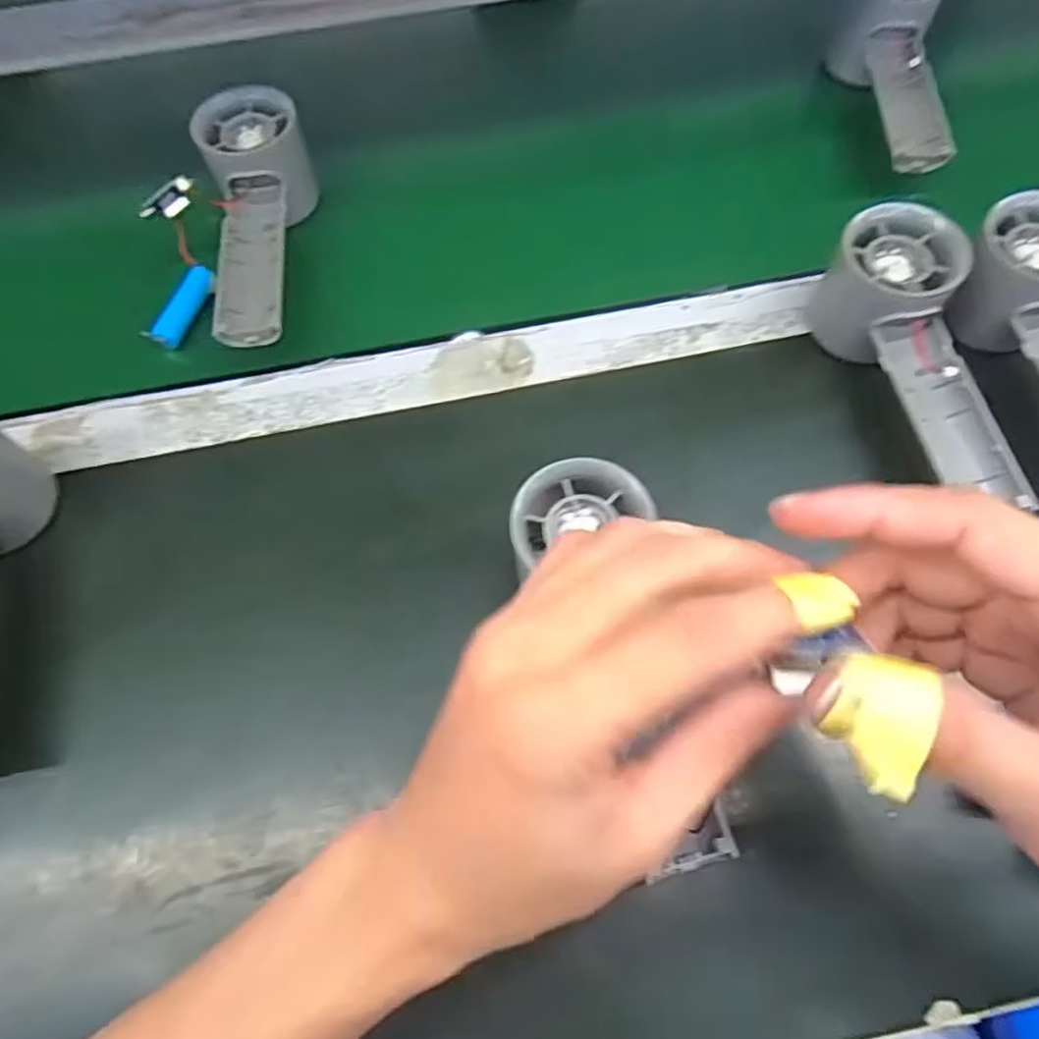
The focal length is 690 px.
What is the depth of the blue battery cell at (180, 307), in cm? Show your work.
Endpoints: (210, 269), (160, 345)
Real size ≈ 5.1 cm
Apparent size = √((210 - 160)² + (345 - 269)²) = 91 px
Depth = focal length × real size / apparent size = 690 × 5.1 / 91 = 38.7 cm
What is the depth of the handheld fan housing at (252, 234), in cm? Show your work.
Endpoints: (244, 85), (274, 344)
Real size ≈ 14.6 cm
Apparent size = √((274 - 244)² + (344 - 85)²) = 261 px
Depth = focal length × real size / apparent size = 690 × 14.6 / 261 = 38.6 cm
